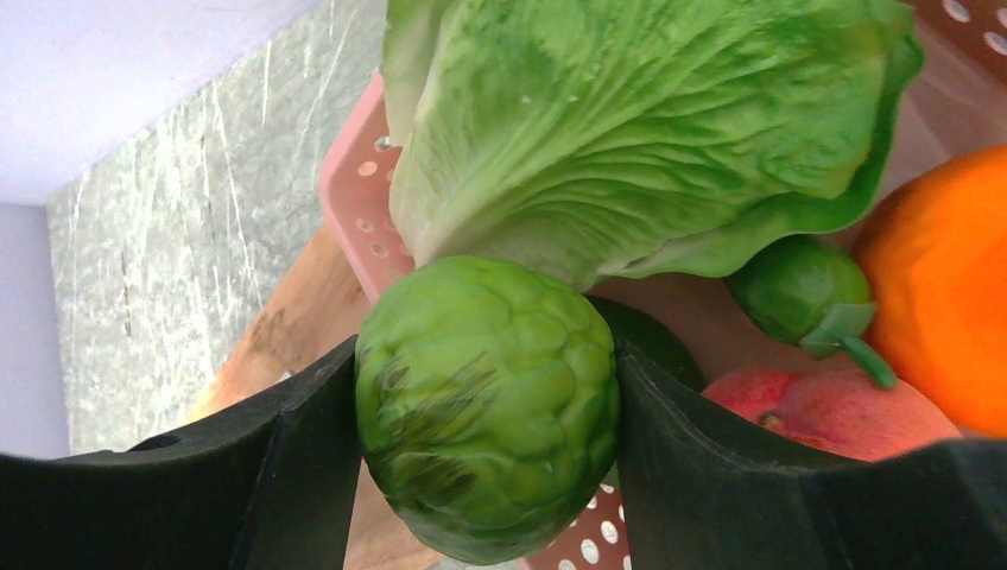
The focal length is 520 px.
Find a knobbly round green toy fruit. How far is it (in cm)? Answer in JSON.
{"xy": [487, 386], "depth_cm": 10.1}
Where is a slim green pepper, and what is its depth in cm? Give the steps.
Location: (798, 287)
Opposite edges: (803, 346), (845, 253)
Span in pixels = √((845 - 803)² + (346 - 253)²) = 102 px
Real span ≈ 2.7 cm
Distance = focal length × real span / span in pixels = 520 × 2.7 / 102 = 13.8 cm
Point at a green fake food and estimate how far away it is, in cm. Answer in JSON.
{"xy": [634, 135], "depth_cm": 12.5}
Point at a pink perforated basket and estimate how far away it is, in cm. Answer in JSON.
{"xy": [952, 121], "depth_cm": 16.4}
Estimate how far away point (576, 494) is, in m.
0.108
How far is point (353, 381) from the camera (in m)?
0.118
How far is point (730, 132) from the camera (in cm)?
11.6
